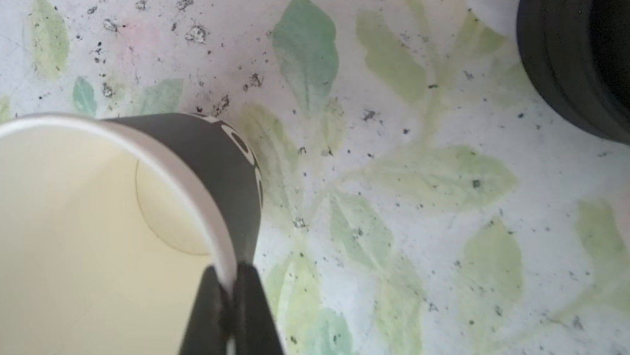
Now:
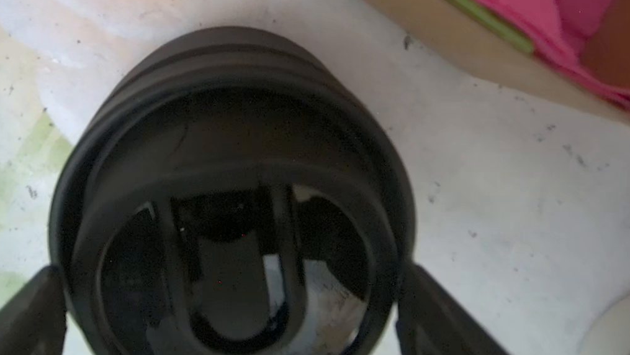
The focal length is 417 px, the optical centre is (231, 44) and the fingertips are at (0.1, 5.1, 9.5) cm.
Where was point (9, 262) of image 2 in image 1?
[456, 137]
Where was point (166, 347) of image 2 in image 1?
out of view
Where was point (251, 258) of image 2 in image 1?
out of view
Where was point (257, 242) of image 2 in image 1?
out of view
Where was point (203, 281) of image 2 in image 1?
out of view
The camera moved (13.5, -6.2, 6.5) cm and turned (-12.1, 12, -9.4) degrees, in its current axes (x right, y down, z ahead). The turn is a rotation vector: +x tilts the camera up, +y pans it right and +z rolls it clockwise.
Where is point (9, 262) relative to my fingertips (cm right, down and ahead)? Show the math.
In image 1: (456, 137)
Lens distortion: small
Without the rotation = (456, 137) rotated by (12.1, -12, 9.4) degrees = (340, 69)
Parallax in x = 340 - 9 = 331 px
Pixels from centre = 340 - 231 = 109 px
Depth = (focal length * move right - pixels from centre * move ahead) / parallax = (417 * 13.5 - 109 * 6.5) / 331 = (5629.5 - 708.5) / 331 = 4921 / 331 = 14.9 cm
Right of the camera ≈ -7.9 cm
Down from the camera ≈ 7.2 cm
From the fingertips = (right, down, depth) - fingertips = (-7.9, 7.2, 14.9) - (0.1, 5.1, 9.5) = (-8.0, 2.1, 5.4) cm
Between the fingers? no
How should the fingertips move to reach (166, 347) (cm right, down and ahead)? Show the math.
In image 1: out of view, so can't triangulate
Estimated depth ≈ 9.5 cm
Right of the camera ≈ -1.5 cm
Down from the camera ≈ 6.4 cm
From the fingertips = (right, down, depth) - fingertips = (-1.5, 6.4, 9.5) - (0.1, 5.1, 9.5) = (-1.6, 1.3, 0.0) cm
Between the fingers? maybe
